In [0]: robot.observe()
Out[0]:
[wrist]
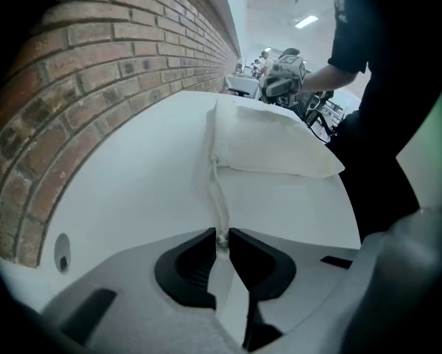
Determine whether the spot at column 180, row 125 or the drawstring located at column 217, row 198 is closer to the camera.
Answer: drawstring located at column 217, row 198
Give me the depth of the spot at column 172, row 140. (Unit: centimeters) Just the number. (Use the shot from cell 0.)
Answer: 19.7
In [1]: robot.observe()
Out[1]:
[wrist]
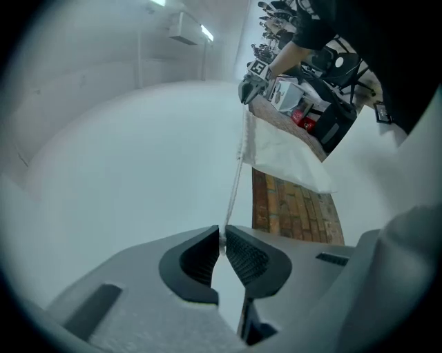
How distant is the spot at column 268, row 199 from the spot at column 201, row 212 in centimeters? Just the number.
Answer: 34.3
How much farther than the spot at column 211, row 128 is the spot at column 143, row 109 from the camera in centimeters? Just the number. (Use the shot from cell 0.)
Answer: 4.7
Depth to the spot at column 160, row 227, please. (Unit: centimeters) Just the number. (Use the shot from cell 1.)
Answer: 17.3
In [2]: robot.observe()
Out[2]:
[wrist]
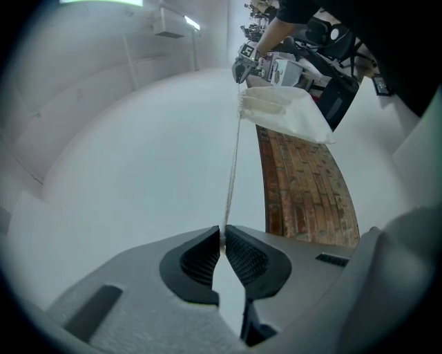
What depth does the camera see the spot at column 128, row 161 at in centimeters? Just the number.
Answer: 27.6
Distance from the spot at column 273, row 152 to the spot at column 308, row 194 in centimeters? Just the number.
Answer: 28.5
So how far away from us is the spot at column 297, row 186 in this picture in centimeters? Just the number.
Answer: 42.0
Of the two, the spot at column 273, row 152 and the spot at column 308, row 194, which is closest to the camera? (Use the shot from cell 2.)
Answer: spot at column 308, row 194
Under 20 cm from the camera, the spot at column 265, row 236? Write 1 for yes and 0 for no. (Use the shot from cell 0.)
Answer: 1
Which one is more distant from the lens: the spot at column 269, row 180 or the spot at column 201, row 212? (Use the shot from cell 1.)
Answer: spot at column 269, row 180
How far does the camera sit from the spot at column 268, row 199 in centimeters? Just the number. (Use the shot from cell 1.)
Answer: 43.9
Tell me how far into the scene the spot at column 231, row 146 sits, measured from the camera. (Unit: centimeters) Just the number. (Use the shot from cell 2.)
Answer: 33.1
